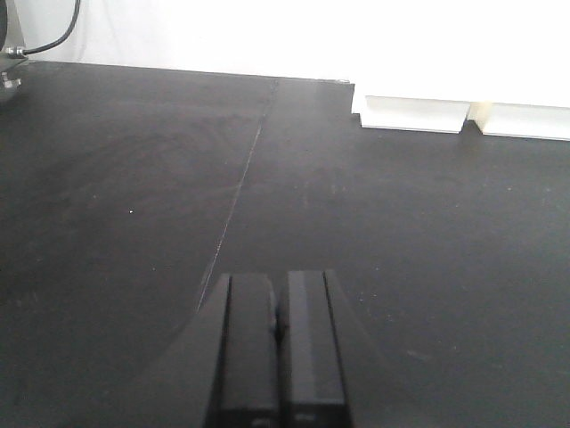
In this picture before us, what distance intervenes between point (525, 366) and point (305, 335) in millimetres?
260

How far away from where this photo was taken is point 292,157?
512 mm

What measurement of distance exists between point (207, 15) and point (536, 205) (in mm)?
581

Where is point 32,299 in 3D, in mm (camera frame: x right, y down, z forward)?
(-172, 75, 313)

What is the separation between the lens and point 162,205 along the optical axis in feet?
1.375

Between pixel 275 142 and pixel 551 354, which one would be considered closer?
pixel 551 354

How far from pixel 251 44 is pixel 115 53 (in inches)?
9.82

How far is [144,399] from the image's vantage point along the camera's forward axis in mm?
66

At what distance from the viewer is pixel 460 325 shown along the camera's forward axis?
1.005 ft

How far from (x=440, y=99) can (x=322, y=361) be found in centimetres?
52.9

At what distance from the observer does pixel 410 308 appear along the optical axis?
0.318 meters

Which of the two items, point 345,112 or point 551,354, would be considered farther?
point 345,112

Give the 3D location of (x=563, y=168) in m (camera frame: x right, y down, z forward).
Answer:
(0.331, -0.030, 0.507)

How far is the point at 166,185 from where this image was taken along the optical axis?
1.471 ft

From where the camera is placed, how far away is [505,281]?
34.5 cm

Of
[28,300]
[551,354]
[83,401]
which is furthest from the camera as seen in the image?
[28,300]

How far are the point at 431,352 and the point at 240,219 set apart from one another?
19.5cm

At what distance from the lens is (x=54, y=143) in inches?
20.61

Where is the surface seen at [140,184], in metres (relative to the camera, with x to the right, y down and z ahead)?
(-0.139, -0.010, 0.450)

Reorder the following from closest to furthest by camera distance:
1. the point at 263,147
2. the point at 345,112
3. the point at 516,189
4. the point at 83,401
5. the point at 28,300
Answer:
the point at 83,401, the point at 28,300, the point at 516,189, the point at 263,147, the point at 345,112

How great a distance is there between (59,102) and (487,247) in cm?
58.4

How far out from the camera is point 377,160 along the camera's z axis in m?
0.509
